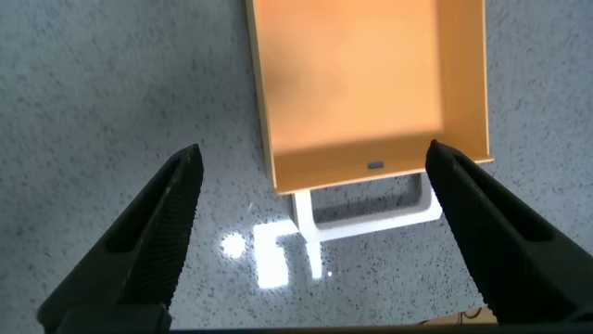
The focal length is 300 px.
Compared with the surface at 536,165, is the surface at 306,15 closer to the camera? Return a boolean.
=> true
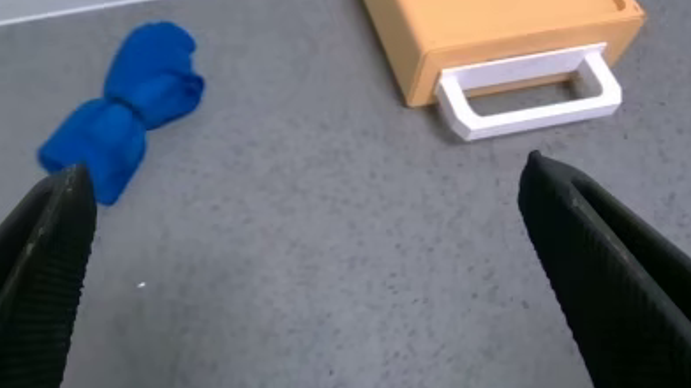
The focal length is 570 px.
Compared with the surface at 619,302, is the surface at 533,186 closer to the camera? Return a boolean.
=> false
